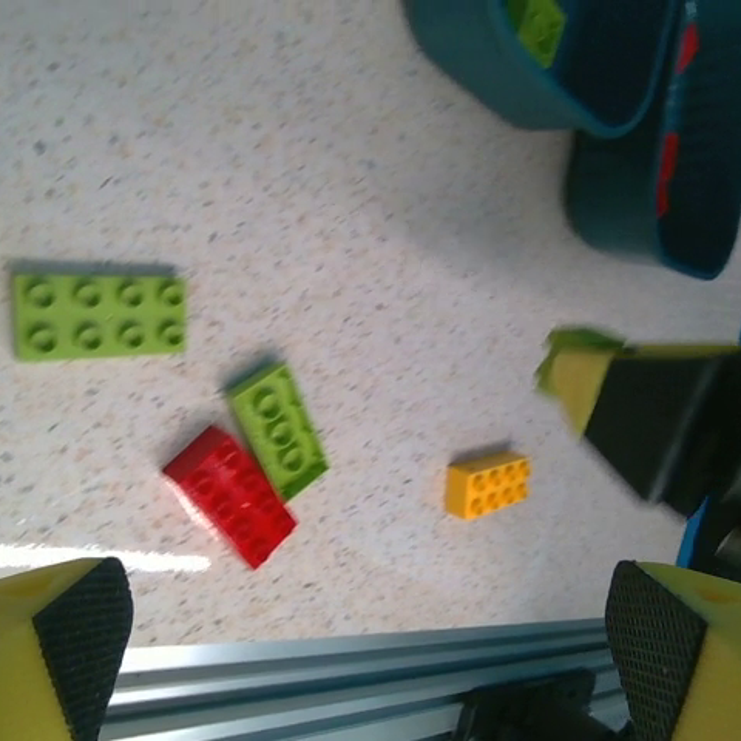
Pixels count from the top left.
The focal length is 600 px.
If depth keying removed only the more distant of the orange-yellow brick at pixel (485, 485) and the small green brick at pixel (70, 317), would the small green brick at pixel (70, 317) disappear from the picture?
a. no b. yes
a
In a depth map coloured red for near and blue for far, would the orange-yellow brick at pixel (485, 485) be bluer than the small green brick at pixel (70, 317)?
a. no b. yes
b
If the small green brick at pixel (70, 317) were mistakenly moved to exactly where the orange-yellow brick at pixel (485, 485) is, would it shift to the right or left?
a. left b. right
b
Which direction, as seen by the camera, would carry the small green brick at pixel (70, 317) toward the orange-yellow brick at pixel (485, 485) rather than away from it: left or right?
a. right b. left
a
